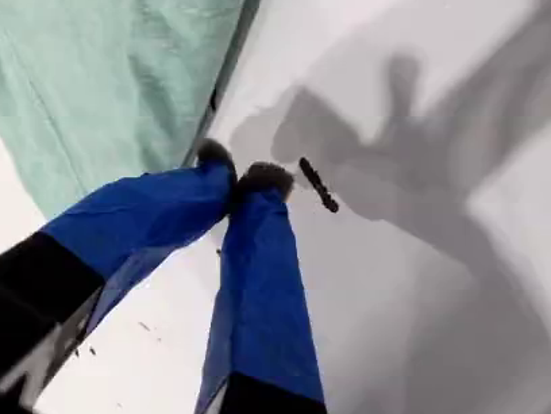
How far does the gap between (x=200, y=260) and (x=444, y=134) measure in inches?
3.49

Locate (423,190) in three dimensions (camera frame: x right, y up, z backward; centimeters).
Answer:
(3.7, 0.4, -17.2)

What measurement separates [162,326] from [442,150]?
0.381 feet

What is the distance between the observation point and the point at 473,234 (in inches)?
6.57

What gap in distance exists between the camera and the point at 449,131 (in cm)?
16.6

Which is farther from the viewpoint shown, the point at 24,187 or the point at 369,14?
the point at 24,187

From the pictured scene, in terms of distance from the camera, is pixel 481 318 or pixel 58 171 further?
pixel 58 171

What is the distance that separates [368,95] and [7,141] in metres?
0.154

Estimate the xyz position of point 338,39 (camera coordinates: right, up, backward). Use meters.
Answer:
(0.016, 0.043, -0.177)

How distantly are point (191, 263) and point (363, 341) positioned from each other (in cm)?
6.4

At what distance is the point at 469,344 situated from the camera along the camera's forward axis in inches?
6.75

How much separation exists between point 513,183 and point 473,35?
3.5 cm

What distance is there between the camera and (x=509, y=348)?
0.166 metres

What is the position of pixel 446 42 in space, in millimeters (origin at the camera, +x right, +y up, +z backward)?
(40, 38, -162)

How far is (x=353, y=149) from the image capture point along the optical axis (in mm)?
181

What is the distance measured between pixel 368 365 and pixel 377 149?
2.41 inches

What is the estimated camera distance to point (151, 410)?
0.787 feet

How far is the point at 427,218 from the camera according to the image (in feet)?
0.567

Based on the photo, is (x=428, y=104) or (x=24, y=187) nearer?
(x=428, y=104)

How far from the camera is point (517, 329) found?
164 mm

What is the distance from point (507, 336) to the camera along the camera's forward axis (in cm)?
16.6
